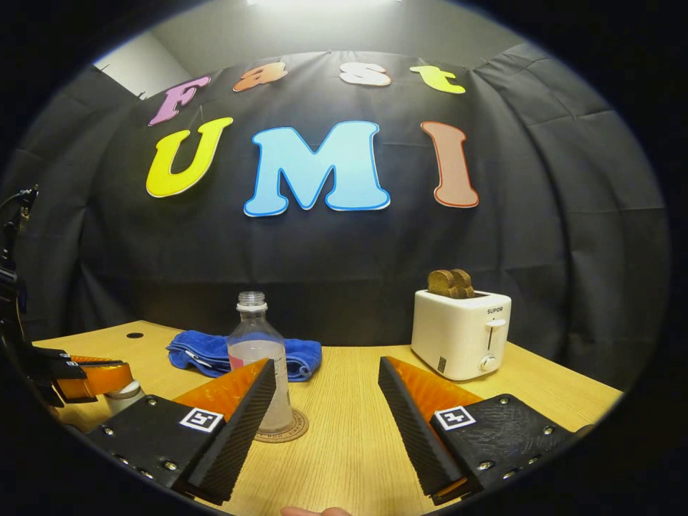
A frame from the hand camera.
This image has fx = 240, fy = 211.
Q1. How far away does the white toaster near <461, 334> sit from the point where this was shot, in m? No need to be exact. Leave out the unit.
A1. 0.30

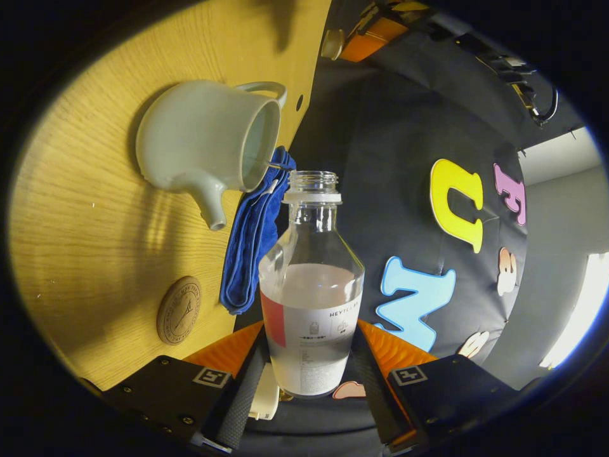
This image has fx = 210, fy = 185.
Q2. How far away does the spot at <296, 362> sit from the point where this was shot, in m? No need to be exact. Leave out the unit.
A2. 0.09

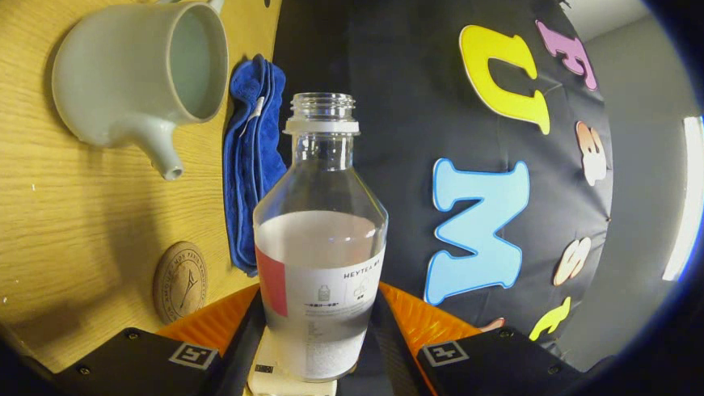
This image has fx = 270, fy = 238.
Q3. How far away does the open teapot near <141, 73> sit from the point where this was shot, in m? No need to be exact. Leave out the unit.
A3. 0.07

